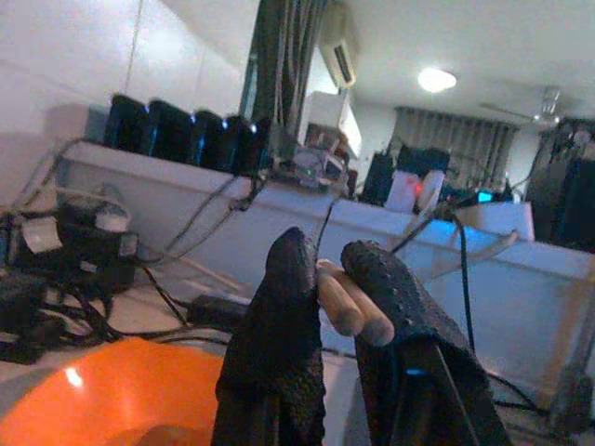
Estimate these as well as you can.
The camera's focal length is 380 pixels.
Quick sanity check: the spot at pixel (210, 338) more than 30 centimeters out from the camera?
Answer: yes
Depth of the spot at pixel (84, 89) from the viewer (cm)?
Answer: 73.0 centimeters
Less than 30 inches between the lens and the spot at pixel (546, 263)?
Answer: yes
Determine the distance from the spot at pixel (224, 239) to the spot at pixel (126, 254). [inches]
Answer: 6.3 inches
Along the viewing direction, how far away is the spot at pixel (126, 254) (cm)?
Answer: 61.4 centimeters
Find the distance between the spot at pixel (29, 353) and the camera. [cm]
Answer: 39.5 centimeters
